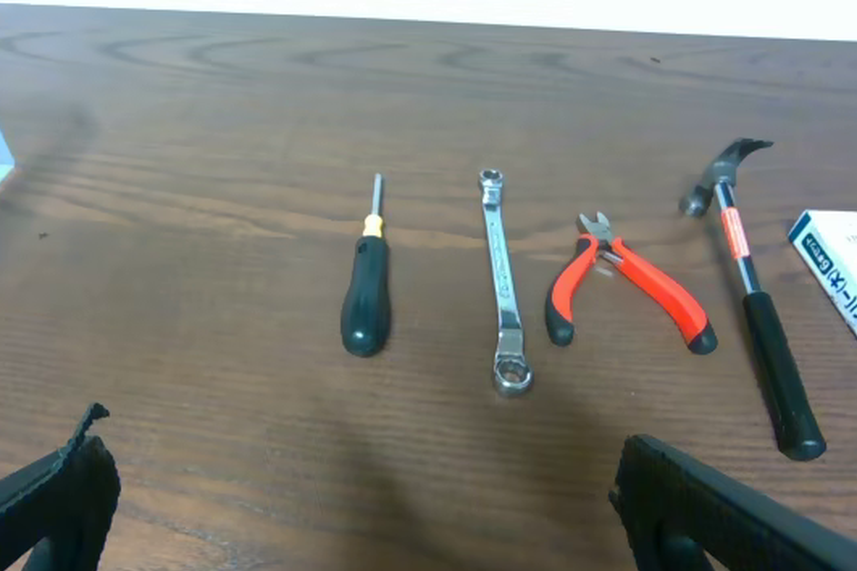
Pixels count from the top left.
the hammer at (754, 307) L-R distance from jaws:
right: 19.6 cm
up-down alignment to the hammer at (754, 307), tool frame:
down: 4.6 cm
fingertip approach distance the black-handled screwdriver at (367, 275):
18.5 cm
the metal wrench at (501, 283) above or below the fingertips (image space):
above
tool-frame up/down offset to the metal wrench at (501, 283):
down: 4.7 cm
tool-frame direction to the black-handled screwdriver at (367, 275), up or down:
down
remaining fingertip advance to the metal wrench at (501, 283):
19.4 cm
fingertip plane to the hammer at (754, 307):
16.2 cm
